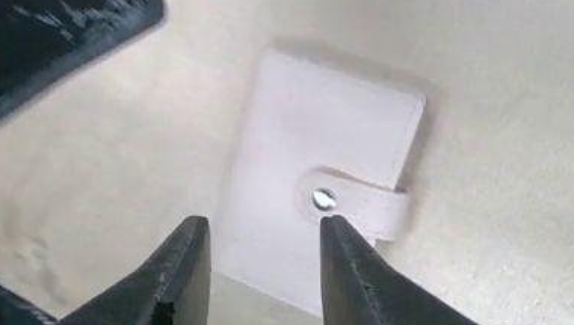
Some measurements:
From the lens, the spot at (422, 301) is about 94 millimeters away.
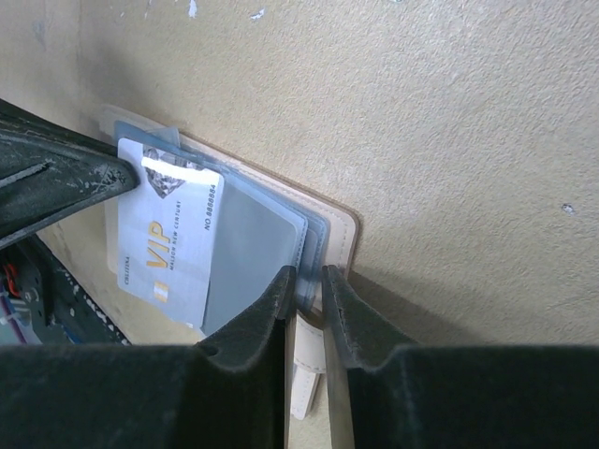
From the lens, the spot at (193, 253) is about 190 millimeters away.
